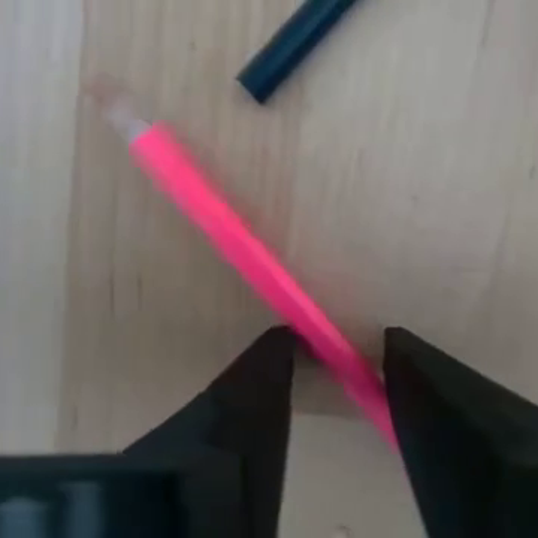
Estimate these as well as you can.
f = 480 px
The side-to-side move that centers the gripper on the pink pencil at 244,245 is 0.8 inches left.
